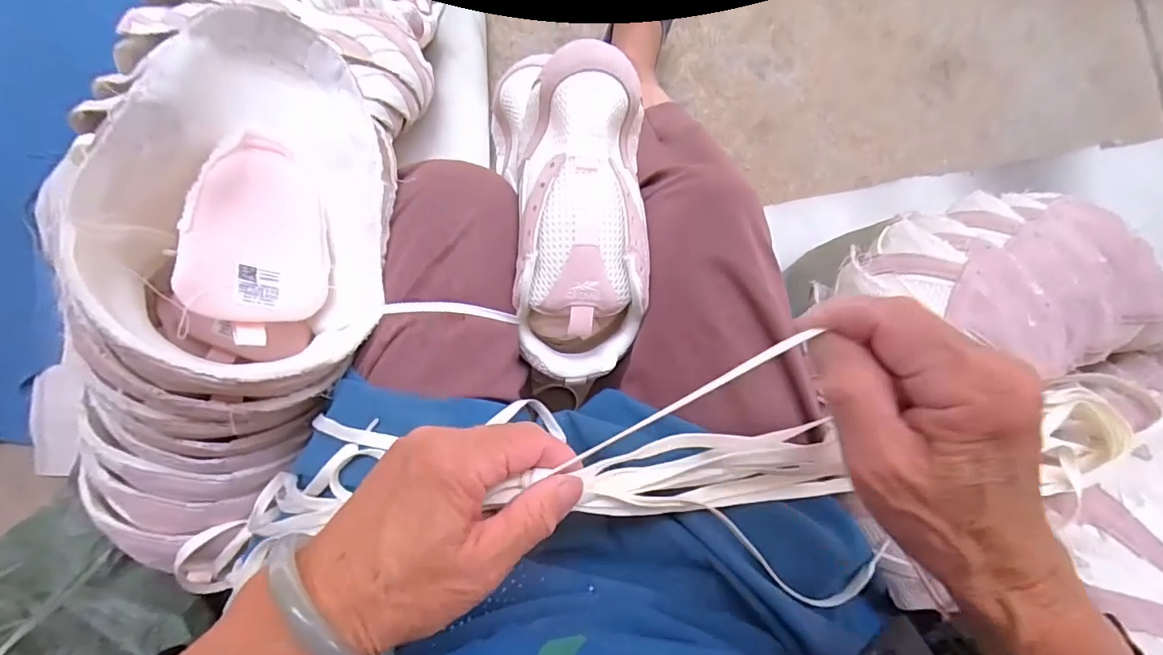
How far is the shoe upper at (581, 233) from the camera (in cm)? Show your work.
Edge pixels: (562, 46), (594, 380)
Actual size ~ 23.0 cm
Size in the image = sqrt((594 - 562)**2 + (380 - 46)**2) = 336 px
Focal length ~ 510 px
Distance = focal length * actual size / size in the image = 510 * 23.0 / 336 = 34.9 cm
